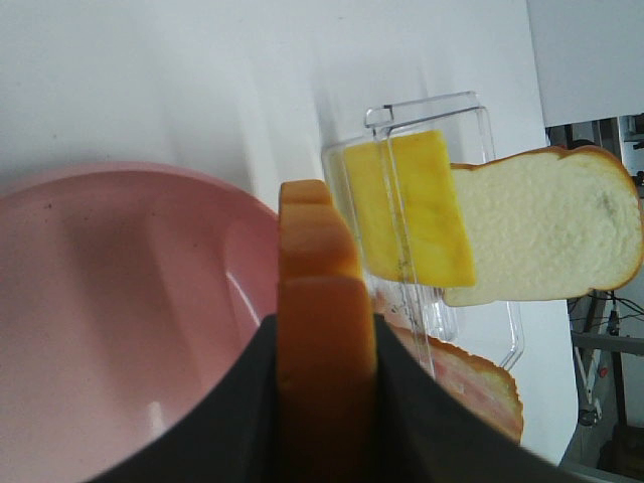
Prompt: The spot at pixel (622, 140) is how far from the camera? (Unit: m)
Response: 2.934 m

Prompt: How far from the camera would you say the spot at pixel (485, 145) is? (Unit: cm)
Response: 36.4 cm

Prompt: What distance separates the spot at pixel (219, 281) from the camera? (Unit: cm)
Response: 22.5 cm

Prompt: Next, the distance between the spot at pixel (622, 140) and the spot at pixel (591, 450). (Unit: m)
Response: 1.994 m

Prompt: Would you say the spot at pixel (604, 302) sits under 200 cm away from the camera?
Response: No

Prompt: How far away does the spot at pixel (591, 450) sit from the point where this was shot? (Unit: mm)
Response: 3261 mm

